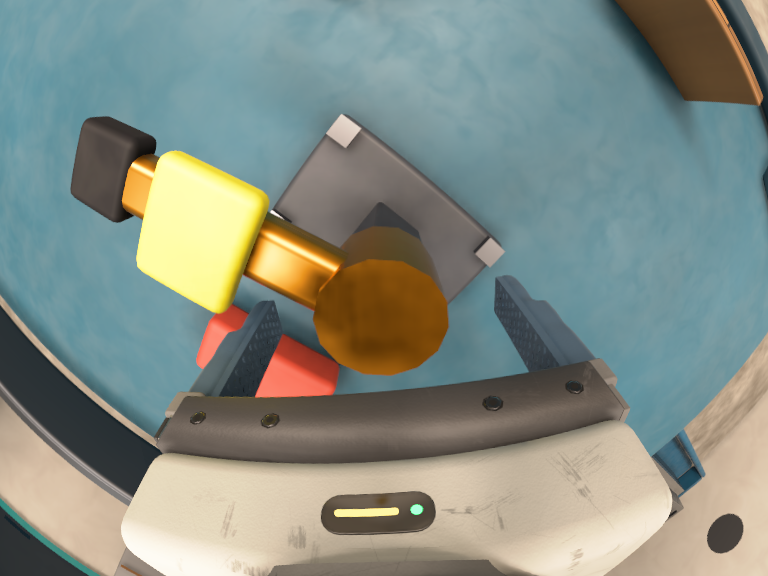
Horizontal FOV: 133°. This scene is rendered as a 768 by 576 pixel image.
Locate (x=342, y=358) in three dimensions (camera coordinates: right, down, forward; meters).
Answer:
(-0.017, 0.029, 0.131)

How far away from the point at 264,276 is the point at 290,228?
0.068 ft

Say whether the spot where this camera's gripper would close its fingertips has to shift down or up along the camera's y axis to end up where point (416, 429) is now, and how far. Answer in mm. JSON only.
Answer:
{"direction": "down", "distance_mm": 20}

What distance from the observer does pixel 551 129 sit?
0.677 feet

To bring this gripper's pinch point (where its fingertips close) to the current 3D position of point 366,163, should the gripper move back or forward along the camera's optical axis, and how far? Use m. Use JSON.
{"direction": "forward", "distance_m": 0.044}

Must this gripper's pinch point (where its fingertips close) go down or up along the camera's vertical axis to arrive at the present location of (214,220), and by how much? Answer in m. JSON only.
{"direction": "up", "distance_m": 0.031}

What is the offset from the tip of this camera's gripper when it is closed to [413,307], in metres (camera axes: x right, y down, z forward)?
(0.010, -0.002, -0.043)

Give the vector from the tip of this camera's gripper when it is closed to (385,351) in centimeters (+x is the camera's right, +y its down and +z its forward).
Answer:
(0.0, 1.6, -3.4)

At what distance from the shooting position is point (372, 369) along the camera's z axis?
0.439 ft

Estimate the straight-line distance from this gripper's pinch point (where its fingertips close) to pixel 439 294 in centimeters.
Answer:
4.9

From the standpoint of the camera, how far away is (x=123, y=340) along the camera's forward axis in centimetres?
29.6

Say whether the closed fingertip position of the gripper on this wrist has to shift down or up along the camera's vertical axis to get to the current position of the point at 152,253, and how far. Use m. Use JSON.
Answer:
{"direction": "up", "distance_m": 0.022}

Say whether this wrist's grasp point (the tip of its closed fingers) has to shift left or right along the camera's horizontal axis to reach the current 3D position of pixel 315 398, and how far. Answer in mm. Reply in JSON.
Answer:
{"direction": "left", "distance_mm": 17}

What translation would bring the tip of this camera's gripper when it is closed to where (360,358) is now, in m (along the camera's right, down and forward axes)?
(-0.010, 0.019, -0.032)

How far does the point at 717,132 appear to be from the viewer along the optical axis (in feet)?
0.61

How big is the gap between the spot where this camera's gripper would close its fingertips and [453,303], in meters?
0.12

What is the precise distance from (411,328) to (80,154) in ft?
0.54

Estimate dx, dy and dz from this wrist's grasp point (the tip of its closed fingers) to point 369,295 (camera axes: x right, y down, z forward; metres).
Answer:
(-0.006, -0.006, -0.045)

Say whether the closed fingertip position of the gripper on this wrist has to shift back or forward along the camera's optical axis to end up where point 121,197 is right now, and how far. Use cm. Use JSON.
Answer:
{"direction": "back", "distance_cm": 5.9}

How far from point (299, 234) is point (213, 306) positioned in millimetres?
42
